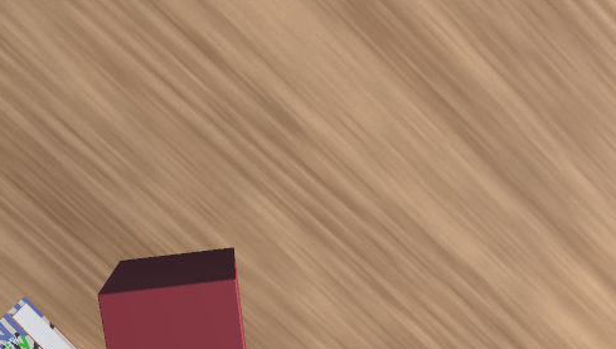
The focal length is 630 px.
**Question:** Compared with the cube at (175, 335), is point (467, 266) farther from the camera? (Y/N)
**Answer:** Y

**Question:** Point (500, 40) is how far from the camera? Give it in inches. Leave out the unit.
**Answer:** 9.1

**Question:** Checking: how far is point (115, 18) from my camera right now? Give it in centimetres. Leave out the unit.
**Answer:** 21.2

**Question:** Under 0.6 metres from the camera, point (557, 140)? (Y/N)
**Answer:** Y

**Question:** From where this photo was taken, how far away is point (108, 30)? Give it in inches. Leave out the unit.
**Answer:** 8.4

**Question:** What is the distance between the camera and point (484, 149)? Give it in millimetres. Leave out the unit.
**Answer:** 234

